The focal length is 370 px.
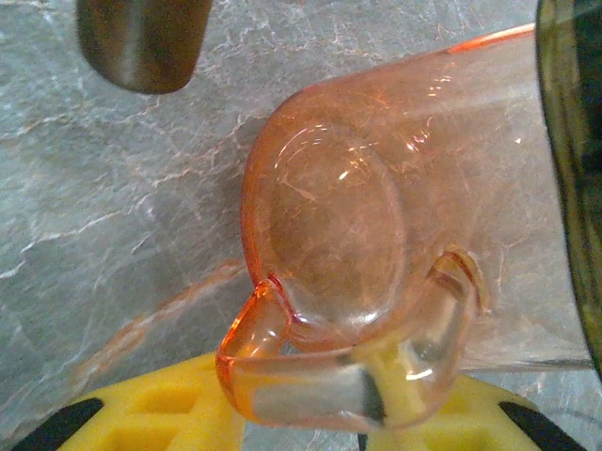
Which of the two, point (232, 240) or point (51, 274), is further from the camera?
point (232, 240)

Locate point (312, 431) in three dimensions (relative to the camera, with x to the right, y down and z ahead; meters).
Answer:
(0.006, 0.070, 0.125)

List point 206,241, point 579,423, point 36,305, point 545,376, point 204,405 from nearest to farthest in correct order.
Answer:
point 204,405, point 36,305, point 206,241, point 545,376, point 579,423

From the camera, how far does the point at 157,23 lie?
6.1cm

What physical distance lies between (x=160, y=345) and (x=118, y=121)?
6.2 centimetres

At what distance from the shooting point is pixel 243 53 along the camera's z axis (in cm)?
12.9

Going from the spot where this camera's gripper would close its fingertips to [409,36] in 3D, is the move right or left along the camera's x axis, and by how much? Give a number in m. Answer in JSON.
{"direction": "right", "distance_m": 0.059}

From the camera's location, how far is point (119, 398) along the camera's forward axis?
6.5 centimetres

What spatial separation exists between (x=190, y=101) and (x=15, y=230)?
0.193 ft

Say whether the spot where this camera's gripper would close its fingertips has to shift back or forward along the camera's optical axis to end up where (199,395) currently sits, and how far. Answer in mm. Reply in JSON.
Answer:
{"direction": "back", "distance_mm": 26}

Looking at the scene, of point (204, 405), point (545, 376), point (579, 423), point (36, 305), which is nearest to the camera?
point (204, 405)

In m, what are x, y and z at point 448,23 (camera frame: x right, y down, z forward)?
(0.094, -0.126, 0.226)

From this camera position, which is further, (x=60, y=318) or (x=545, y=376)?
(x=545, y=376)

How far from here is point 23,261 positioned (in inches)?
3.28

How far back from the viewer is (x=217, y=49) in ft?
0.402

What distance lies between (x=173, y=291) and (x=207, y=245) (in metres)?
0.017

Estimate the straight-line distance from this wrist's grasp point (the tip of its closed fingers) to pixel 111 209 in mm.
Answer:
63

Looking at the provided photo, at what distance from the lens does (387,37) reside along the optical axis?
183mm

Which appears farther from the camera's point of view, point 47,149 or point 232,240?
point 232,240

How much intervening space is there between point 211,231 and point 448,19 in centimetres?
21.1

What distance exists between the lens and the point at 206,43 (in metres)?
0.120

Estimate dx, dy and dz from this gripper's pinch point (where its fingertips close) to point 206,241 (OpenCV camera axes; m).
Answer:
(-0.028, -0.030, 0.018)

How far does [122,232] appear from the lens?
0.097 metres

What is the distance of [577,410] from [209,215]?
31.0cm

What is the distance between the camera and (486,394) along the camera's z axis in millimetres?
65

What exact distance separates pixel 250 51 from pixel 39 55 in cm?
6.5

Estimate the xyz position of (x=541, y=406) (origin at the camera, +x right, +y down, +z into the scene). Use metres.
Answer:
(0.156, 0.115, 0.233)
